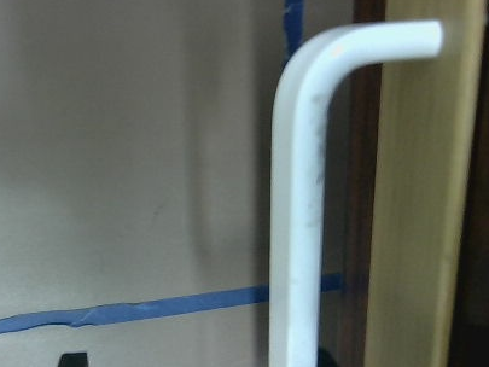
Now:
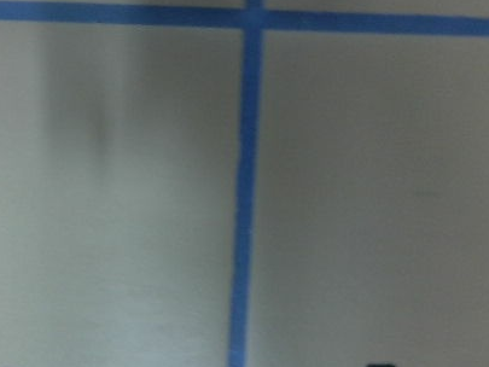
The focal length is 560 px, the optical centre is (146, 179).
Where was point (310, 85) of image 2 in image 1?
out of view
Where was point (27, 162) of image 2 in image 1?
out of view
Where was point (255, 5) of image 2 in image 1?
out of view
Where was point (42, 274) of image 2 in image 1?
out of view
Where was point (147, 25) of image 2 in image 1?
out of view
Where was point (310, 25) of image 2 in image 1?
out of view
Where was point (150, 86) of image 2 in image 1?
out of view
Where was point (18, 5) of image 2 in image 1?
out of view
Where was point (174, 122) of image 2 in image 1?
out of view
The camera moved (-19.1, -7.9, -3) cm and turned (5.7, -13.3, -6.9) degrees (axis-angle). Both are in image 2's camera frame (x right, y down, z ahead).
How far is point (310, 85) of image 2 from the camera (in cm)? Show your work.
Match in image 1: out of view, so can't triangulate
Depth: about 28.6 cm
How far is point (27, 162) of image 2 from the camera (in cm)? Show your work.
Match in image 1: out of view, so can't triangulate
Depth: about 30.1 cm
